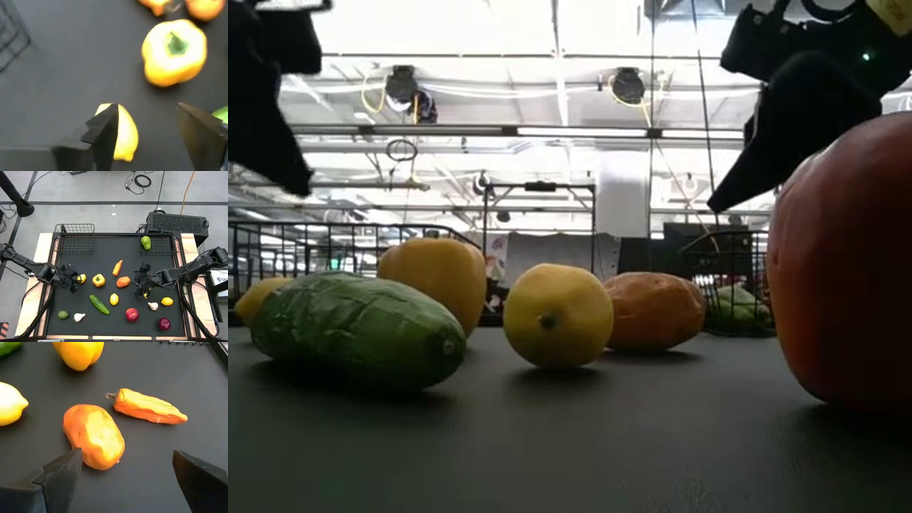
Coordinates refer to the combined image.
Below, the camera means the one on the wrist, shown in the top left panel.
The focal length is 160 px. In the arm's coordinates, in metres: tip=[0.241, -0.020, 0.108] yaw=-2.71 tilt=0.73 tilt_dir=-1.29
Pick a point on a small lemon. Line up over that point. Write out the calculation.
Small lemon: pixel (123, 134)
Going straight down, the gripper lands at: (132, 125)
Offset right in the image ~ -0.010 m
Offset up in the image ~ -0.011 m
Image right, in the arm's axes = (cos(yaw), sin(yaw)) = (cos(-2.71), sin(-2.71)) = (-0.908, -0.418)
Image up, in the arm's axes = (-sin(yaw), cos(yaw)) = (0.418, -0.908)
Move = offset right * image right + offset up * image up = -0.010 * (-0.908, -0.418) + (-0.011) * (0.418, -0.908) = (0.004, 0.014) m
Goal = tip + move = (0.241, -0.020) + (0.004, 0.014) = (0.245, -0.006) m
Distance to move = sqrt(0.004**2 + 0.014**2) = 0.015 m
Lined up before moving (within 0.02 m)? 0.015 < 0.02, so yes
